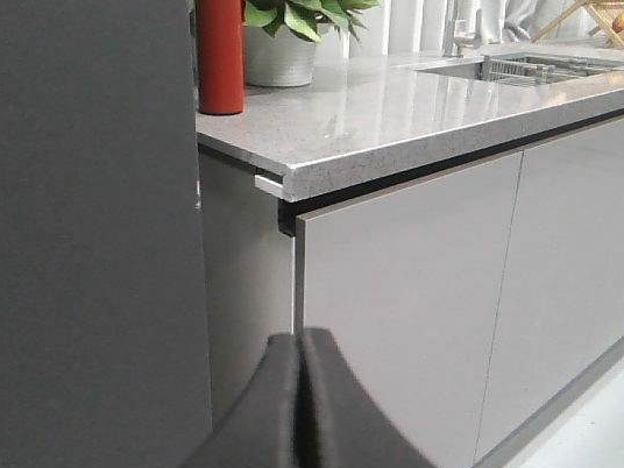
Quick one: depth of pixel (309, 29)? 982 millimeters.
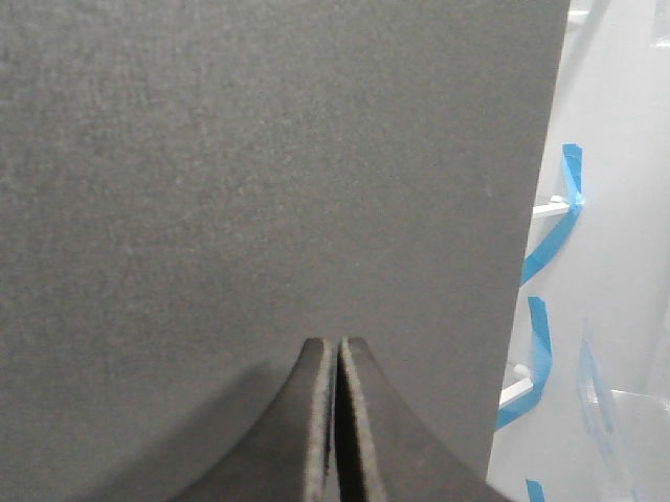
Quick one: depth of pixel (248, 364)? 151 millimeters.
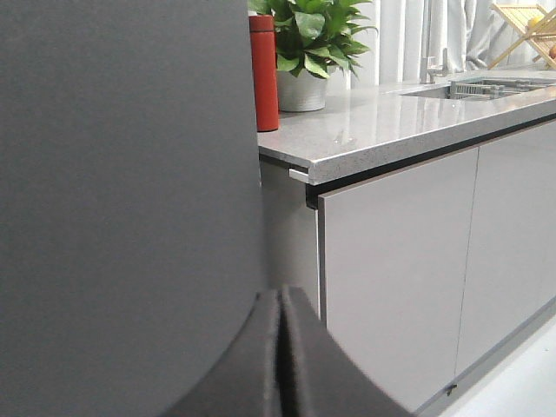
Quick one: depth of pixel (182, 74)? 586 millimeters.
